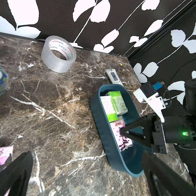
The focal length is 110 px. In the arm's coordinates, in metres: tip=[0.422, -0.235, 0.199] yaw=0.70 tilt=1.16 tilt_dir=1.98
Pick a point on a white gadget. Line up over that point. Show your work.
White gadget: at (113, 76)
Where the gripper would land: (39, 167)
Gap right in the picture ≈ 0.228 m
Gap up in the picture ≈ 0.328 m
Picture right, in the arm's axes = (cos(yaw), sin(yaw)) = (cos(0.70), sin(0.70)) = (0.765, 0.644)
Picture up, in the arm's axes = (-sin(yaw), cos(yaw)) = (-0.644, 0.765)
Move = gap right × picture right + gap up × picture up = 0.228 × (0.765, 0.644) + 0.328 × (-0.644, 0.765) = (-0.037, 0.398) m
Goal = tip + move = (0.422, -0.235) + (-0.037, 0.398) = (0.385, 0.163) m
Length of the move = √((-0.037)² + 0.398²) = 0.400 m
Lined up before moving (within 0.02 m)? 0.400 ≥ 0.02, so no
